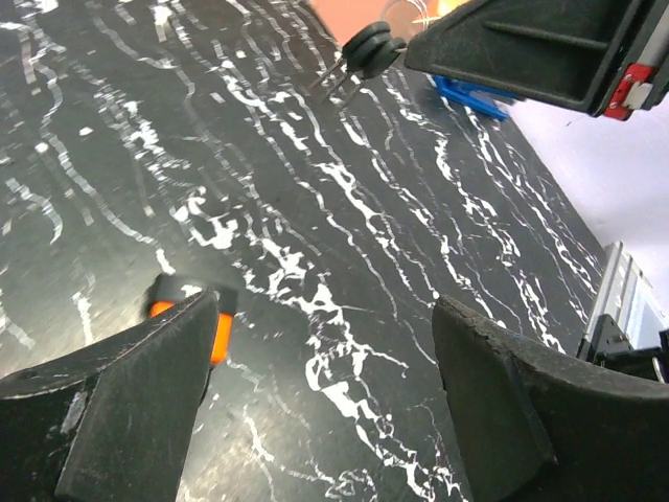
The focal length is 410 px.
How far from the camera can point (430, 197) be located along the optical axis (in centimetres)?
42.0

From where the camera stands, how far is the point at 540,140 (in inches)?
24.91

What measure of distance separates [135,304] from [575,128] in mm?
650

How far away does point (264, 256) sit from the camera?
0.930 feet

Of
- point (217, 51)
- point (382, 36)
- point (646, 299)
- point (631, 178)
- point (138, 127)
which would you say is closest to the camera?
point (382, 36)

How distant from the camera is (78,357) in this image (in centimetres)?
8.8

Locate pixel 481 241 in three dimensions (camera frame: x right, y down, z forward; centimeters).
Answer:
(16.7, -1.4, 44.3)

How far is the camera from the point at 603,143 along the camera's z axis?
60.1cm

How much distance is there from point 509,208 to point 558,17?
0.373 m

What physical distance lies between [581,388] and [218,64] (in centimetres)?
34.0

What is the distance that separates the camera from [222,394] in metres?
0.233

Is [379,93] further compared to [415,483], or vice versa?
[379,93]

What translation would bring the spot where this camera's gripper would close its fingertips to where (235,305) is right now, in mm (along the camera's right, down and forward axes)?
(-51, 11, 88)

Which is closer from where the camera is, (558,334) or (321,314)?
(321,314)

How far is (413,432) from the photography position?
29.8cm

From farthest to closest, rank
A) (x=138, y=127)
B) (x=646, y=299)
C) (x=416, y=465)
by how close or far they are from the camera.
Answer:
1. (x=646, y=299)
2. (x=416, y=465)
3. (x=138, y=127)

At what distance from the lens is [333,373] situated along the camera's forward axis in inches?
10.98

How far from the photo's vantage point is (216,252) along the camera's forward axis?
0.869 ft

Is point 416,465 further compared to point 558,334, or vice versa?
point 558,334

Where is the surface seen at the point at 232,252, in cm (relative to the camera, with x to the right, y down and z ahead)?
(-6.2, -0.1, 27.1)

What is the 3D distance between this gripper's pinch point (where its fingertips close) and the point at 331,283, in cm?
15.8

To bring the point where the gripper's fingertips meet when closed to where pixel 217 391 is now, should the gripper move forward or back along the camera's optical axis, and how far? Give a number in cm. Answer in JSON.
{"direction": "forward", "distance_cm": 8.3}

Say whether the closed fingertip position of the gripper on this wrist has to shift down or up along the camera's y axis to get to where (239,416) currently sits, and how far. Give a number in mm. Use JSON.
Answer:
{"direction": "down", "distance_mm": 74}

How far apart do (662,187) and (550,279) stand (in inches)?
10.46

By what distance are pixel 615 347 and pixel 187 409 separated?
563mm

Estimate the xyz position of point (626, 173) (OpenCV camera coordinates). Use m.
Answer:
(0.446, -0.120, 0.603)
